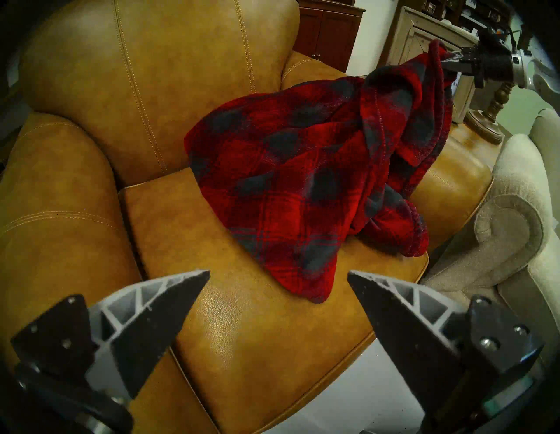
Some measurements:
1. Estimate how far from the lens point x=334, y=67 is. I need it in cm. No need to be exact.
161 cm
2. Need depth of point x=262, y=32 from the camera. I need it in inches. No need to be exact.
20 in
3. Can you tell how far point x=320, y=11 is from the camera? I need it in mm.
1168 mm
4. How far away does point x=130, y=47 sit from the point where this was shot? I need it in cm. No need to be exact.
35 cm
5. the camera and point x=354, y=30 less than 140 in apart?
yes
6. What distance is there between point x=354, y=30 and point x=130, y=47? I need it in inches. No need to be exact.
70 in
